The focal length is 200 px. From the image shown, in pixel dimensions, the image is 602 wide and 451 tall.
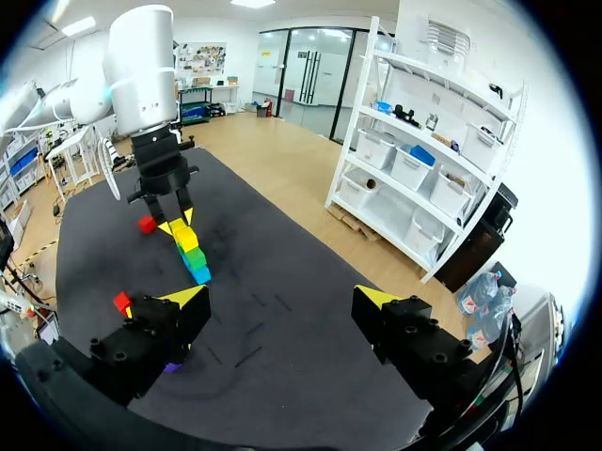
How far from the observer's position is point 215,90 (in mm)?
3362

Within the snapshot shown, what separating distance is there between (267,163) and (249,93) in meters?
2.868

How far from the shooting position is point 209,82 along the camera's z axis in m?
3.091

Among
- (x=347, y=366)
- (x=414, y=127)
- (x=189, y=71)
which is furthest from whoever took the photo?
(x=189, y=71)

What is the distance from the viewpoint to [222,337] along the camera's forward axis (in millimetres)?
281

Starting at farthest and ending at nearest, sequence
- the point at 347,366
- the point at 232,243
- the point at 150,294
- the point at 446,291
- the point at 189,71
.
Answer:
the point at 189,71
the point at 446,291
the point at 232,243
the point at 150,294
the point at 347,366

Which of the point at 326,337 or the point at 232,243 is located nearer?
the point at 326,337

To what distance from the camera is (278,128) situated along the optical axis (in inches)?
134.91

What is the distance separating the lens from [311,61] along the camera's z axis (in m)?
2.782

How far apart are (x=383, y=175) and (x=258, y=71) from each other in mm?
4111

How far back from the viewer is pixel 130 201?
0.785 feet

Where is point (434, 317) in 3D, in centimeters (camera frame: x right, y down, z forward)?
(108.8, 73.4, 104.4)

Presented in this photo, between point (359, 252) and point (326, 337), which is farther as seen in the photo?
point (359, 252)

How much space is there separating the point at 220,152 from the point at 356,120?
1779 mm

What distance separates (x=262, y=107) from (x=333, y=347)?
4370mm

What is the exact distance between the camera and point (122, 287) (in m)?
0.291

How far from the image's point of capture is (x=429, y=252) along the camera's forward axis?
52.06 inches

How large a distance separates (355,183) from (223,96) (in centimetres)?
370.0

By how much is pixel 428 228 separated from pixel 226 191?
4.719ft

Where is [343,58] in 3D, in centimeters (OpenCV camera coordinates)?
(92.3, -264.4, 239.4)

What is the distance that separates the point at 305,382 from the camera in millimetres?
241

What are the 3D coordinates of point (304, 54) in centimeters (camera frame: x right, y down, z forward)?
(30.9, -307.6, 278.3)

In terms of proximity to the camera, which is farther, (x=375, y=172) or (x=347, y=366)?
(x=375, y=172)
